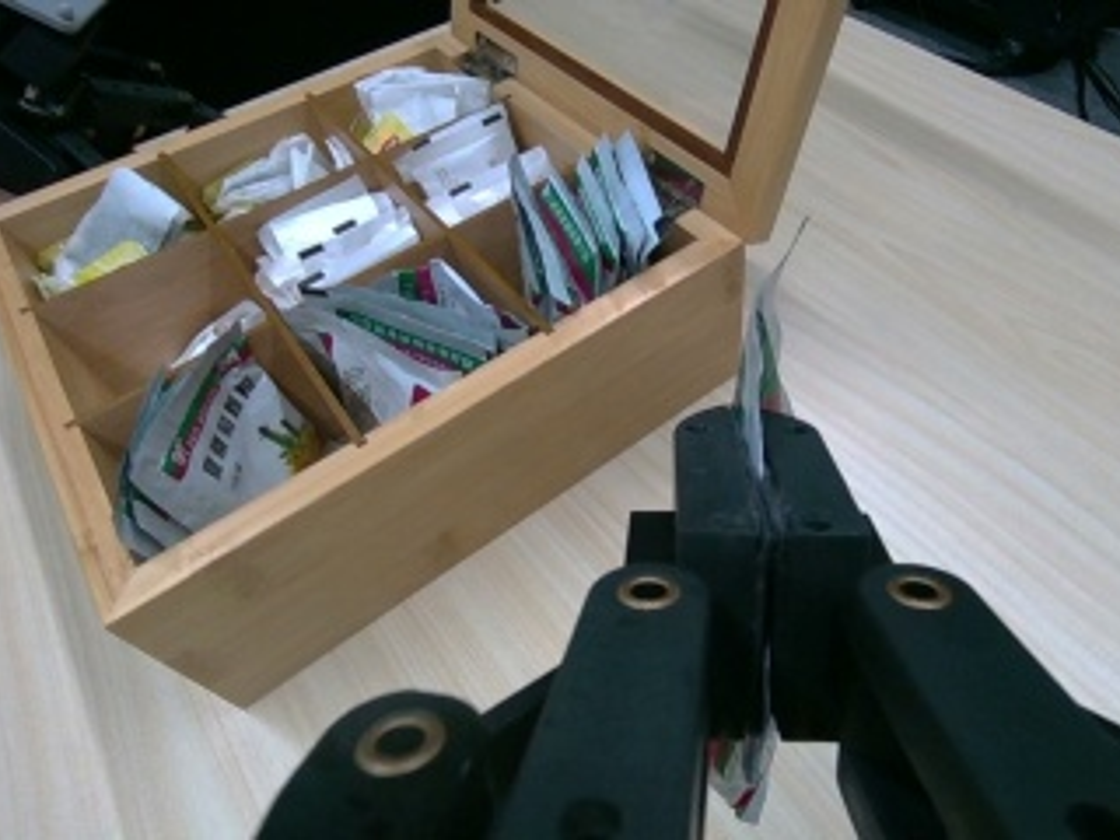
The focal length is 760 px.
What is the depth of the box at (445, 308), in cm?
24.3
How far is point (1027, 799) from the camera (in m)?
0.047
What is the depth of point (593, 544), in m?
0.292
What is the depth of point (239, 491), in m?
0.250
